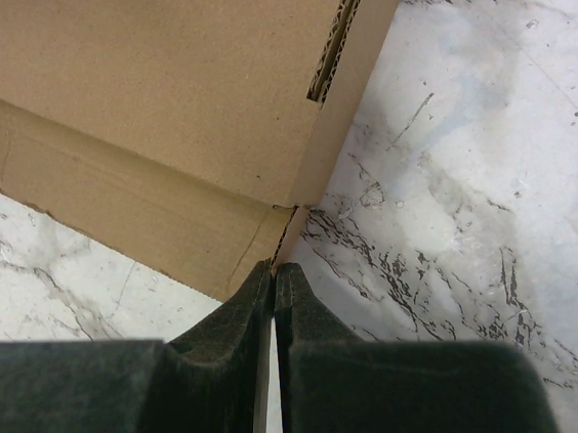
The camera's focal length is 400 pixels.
> Distance of the spot at pixel <513, 236> from the lens?
14.3cm
> Between the spot at pixel <374, 311> and the spot at pixel <157, 126>, which is nearer the lens?
the spot at pixel <157, 126>
> How far into the scene is the spot at pixel <48, 277>, counting from the camera?
19.9cm
> Identify the one closer to the camera: the spot at pixel <205, 282> or the spot at pixel <182, 6>.
the spot at pixel <182, 6>
> How far from the camera would you say the spot at pixel <507, 205> is?
14.3cm
> How far do you reckon the spot at pixel <182, 6> is from the spot at pixel <513, 236>?
13.3cm
> Tell me the distance between the spot at pixel <157, 126> and the spot at pixel <48, 277>.
12.4cm
